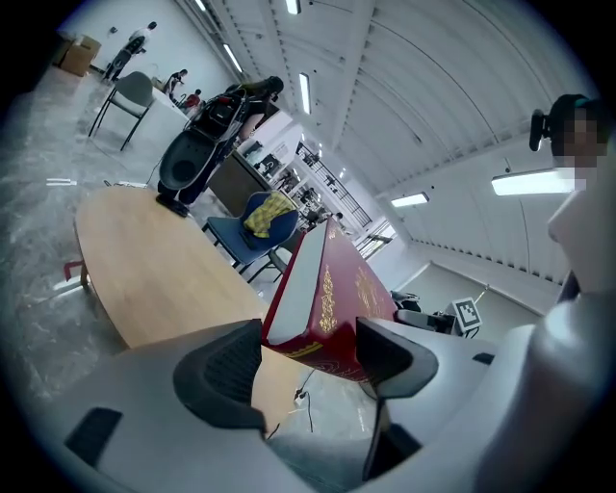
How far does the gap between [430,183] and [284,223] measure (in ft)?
8.695

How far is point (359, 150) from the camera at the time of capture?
9.893ft

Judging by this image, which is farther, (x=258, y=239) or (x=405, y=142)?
(x=405, y=142)

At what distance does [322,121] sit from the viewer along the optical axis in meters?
3.063

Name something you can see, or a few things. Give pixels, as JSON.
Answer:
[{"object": "book", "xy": [336, 298]}]

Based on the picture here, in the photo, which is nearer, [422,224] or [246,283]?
[246,283]

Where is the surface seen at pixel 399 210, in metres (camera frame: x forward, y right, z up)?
(3.464, 2.502, 1.106)

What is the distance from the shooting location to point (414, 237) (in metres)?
3.825

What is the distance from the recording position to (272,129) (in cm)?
386.8

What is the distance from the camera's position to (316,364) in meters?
0.101

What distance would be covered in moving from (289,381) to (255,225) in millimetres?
974

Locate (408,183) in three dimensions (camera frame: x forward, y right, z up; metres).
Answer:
(2.431, 2.045, 1.373)

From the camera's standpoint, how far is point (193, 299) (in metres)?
0.361

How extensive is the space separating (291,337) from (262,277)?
159.7cm

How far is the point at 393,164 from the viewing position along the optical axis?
248.2cm

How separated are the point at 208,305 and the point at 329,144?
15.167ft

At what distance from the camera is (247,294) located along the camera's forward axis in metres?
0.588

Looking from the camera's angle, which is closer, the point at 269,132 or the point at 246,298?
the point at 246,298
